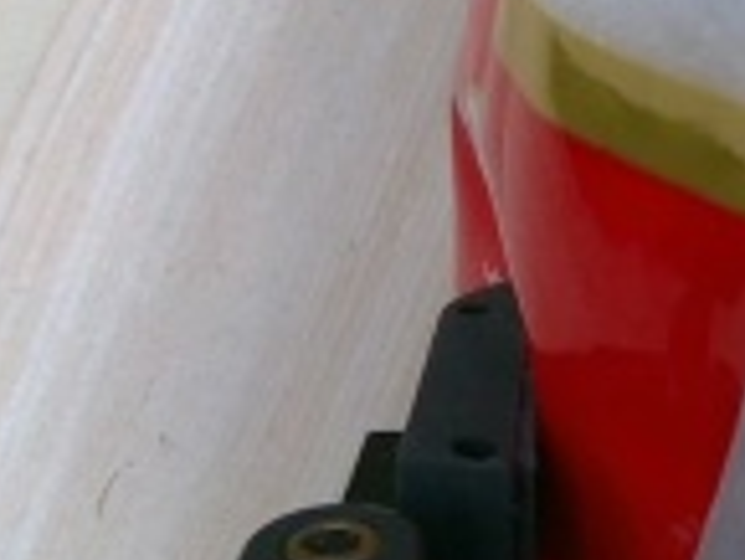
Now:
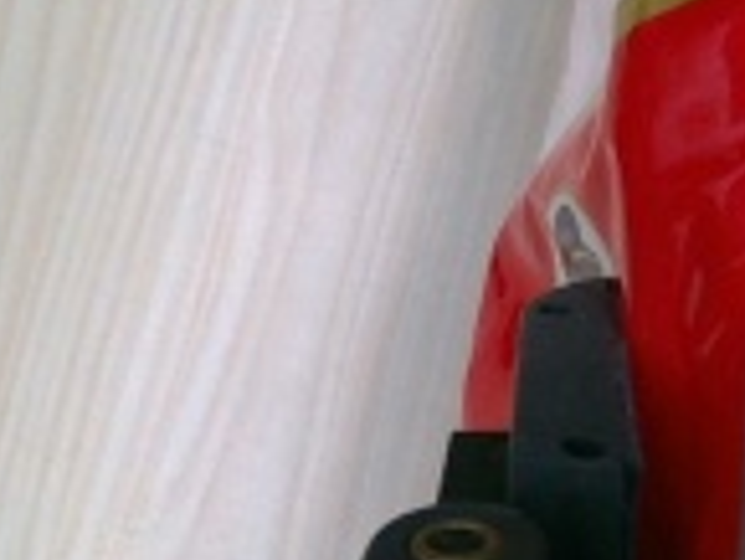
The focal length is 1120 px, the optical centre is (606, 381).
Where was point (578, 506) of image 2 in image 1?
on the gripper
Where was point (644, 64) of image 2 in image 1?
moved
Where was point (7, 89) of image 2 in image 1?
out of view
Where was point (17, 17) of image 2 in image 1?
out of view
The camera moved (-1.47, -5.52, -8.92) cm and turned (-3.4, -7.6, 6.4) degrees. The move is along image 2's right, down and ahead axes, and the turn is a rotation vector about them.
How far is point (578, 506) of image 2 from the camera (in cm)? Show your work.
Match in image 1: it moves with the camera, so can't triangulate
Depth by eye ≈ 8.6 cm
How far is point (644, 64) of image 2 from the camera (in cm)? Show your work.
Match in image 1: it moved, so can't triangulate
Depth by eye ≈ 9.9 cm
